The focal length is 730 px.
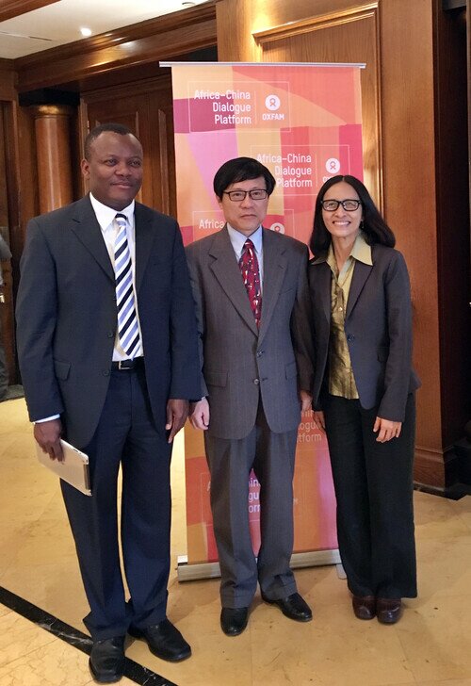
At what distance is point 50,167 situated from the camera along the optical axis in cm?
650

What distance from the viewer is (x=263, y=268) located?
2471 mm

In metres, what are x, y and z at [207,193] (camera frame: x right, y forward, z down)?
(-0.11, 2.76, -0.56)

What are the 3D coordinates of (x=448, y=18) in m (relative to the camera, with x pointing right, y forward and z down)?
(1.04, 3.55, -1.58)

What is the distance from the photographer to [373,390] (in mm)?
2379

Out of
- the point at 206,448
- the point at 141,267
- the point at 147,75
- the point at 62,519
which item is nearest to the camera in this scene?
the point at 141,267

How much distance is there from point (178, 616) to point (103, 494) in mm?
680

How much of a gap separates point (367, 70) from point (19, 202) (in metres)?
3.83

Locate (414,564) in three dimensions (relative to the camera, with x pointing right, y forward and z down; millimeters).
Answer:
(624, 2539, 771)

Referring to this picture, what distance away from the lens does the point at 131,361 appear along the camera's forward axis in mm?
2203

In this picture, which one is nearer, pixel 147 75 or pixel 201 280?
pixel 201 280

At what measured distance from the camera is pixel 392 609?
2523 millimetres

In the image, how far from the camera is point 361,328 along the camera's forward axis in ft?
7.74

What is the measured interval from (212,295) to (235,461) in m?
0.57

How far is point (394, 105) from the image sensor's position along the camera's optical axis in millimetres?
3650

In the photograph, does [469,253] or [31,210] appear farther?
[31,210]

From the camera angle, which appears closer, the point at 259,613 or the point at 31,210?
the point at 259,613

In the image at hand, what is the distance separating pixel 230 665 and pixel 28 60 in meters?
5.40

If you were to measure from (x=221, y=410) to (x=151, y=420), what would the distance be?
0.92 feet

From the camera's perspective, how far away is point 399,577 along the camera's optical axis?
2.53 m

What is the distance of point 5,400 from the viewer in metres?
6.24

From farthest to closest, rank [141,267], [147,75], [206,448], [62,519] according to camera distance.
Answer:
[147,75], [62,519], [206,448], [141,267]

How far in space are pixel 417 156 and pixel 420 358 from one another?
1.01 metres
